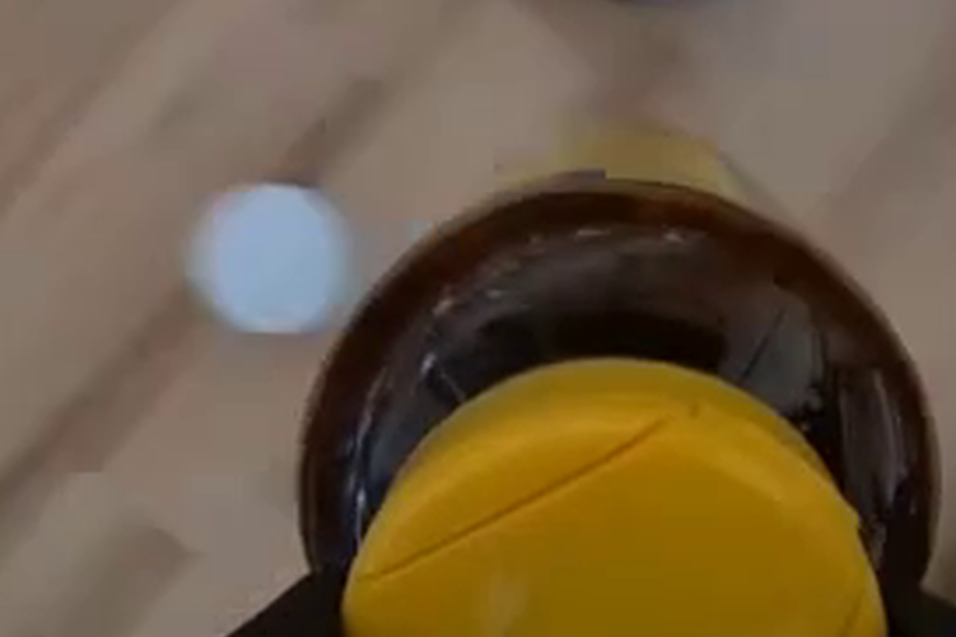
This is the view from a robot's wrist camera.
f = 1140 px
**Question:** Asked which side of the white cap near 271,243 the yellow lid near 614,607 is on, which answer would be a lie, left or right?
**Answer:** Left

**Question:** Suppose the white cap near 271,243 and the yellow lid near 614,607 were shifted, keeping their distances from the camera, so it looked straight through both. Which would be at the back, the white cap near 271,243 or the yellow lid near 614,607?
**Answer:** The white cap

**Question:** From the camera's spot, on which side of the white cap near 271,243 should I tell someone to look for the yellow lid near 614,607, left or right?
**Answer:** Right

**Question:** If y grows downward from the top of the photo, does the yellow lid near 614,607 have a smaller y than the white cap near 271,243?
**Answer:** No

